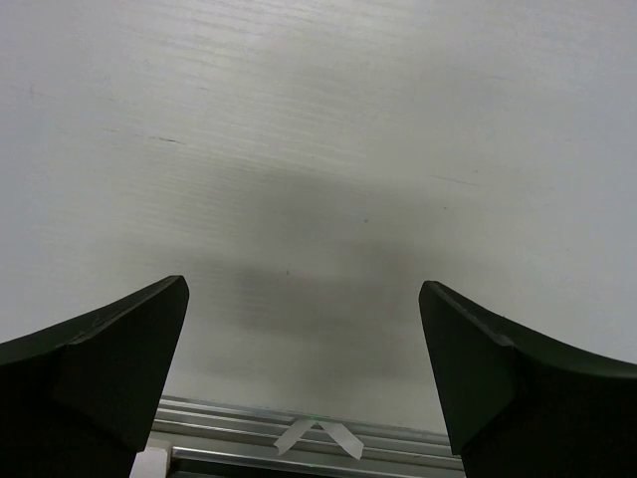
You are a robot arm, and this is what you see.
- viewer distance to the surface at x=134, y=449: 4.3 inches
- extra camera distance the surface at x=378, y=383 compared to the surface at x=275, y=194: 1.8 inches
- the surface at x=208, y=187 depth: 7.5 inches
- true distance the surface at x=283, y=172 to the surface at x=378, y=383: 5.6 inches
